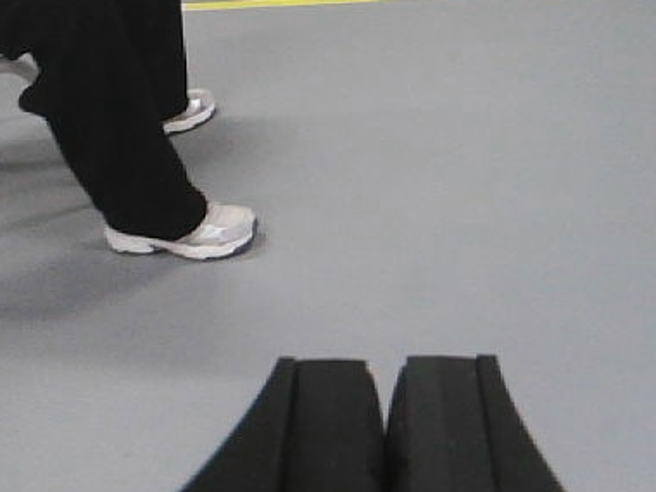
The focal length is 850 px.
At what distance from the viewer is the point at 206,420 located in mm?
1280

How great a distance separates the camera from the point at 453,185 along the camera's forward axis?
1668mm

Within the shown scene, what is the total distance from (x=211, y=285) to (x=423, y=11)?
1187mm

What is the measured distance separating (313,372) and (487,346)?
1.148m

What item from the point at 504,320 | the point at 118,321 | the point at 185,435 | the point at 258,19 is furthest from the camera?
the point at 258,19

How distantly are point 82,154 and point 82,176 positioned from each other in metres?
0.055

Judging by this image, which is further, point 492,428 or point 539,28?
point 539,28

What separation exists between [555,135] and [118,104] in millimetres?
905

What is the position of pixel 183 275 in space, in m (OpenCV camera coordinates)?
(-0.256, 0.051, 1.550)

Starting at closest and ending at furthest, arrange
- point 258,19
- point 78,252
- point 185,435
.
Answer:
point 185,435 < point 78,252 < point 258,19

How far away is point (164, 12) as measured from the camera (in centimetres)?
177.6

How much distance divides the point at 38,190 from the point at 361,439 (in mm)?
1782

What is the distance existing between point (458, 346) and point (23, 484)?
643 millimetres

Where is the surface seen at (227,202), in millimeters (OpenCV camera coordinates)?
(-201, -87, 1719)

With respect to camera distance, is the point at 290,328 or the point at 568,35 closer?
the point at 290,328

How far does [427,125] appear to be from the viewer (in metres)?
1.860

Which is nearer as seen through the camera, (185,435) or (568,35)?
(185,435)

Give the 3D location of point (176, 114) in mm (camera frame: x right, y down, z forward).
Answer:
(-339, -297, 1936)

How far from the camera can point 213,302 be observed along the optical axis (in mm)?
1483

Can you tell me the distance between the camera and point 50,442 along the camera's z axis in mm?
1286

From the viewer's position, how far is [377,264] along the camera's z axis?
150.4 cm

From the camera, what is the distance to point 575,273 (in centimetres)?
142.0

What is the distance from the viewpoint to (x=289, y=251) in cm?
156.8
